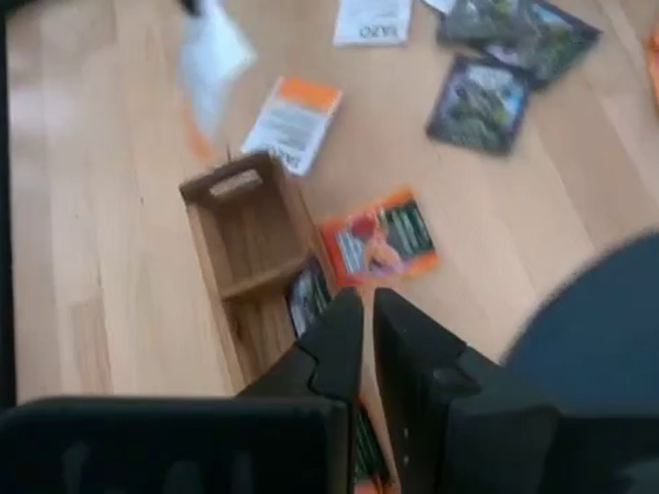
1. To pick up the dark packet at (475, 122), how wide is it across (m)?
About 0.065m.
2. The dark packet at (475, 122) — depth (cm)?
About 33.9cm.
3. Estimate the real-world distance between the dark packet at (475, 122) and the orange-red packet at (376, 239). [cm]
About 11.8cm.
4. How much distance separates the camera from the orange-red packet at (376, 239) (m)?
About 0.332m.
